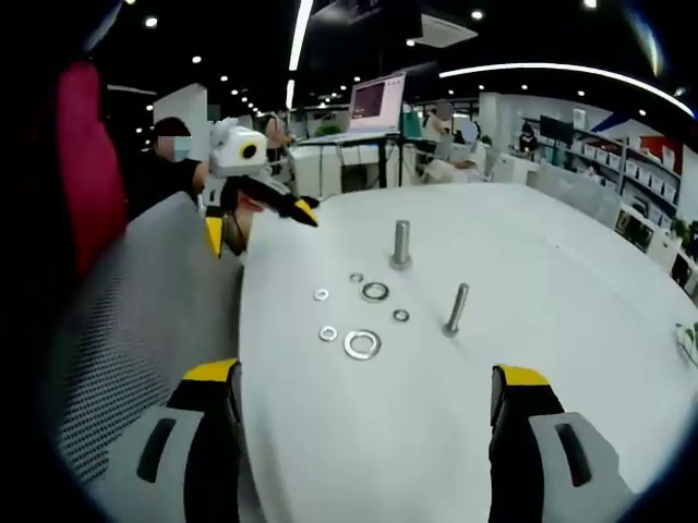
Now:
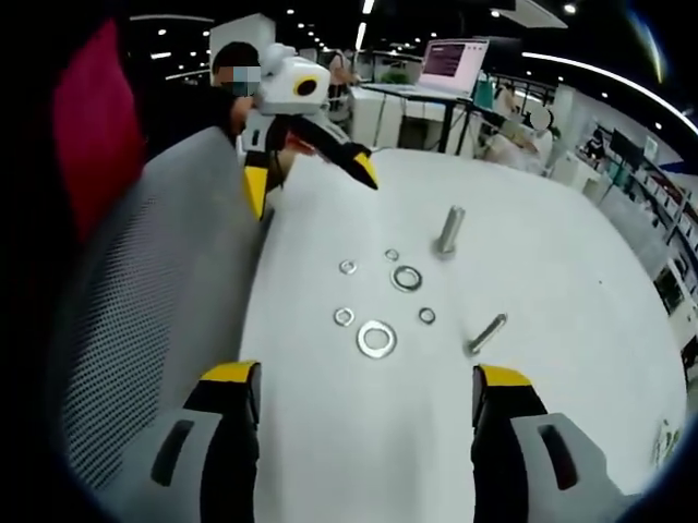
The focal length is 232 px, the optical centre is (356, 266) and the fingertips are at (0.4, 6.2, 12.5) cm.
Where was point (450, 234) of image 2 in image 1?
[403, 246]
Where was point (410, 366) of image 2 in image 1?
[399, 359]
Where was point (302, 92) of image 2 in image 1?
[246, 155]
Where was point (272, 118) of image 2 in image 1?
[224, 180]
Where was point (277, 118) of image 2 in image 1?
[229, 179]
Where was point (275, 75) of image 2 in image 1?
[224, 144]
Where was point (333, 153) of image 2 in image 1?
[277, 204]
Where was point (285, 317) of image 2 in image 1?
[274, 345]
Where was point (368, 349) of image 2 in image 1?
[356, 353]
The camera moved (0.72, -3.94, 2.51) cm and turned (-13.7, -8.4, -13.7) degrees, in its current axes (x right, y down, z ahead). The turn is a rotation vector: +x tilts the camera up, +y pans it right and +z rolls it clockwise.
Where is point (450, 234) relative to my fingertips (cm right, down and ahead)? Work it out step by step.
Same point in image 1: (403, 246)
Lens distortion: small
Without the rotation = (403, 246) rotated by (13.7, 8.4, 13.7) degrees = (453, 203)
Parallax in y = 203 − 234 = -31 px
Pixels from centre = 203 − 266 = -63 px
Depth = (focal length × move down − pixels from centre × move ahead) / parallax = (232 × (-3.94) − (-63) × 2.51) / (-31) = (-914.08 − (-158.13)) / (-31) = -755.95 / (-31) = 24.4 cm
Right of the camera ≈ 10.6 cm
Down from the camera ≈ -3.5 cm
Offset = (right, down, depth) − fingertips = (10.6, -3.5, 24.4) − (0.4, 6.2, 12.5) = (10.2, -9.7, 11.9) cm
Between the fingers? no
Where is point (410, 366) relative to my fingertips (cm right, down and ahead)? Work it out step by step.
Same point in image 1: (399, 359)
Lens distortion: small
Without the rotation = (399, 359) rotated by (13.7, 8.4, 13.7) degrees = (415, 312)
Parallax in y = 312 − 366 = -54 px
Pixels from centre = 312 − 266 = 46 px
Depth = (focal length × move down − pixels from centre × move ahead) / parallax = (232 × (-3.94) − 46 × 2.51) / (-54) = (-914.08 − 115.46) / (-54) = -1029.54 / (-54) = 19.1 cm
Right of the camera ≈ 4.8 cm
Down from the camera ≈ 9.0 cm
Offset = (right, down, depth) − fingertips = (4.8, 9.0, 19.1) − (0.4, 6.2, 12.5) = (4.4, 2.8, 6.6) cm
Between the fingers? no
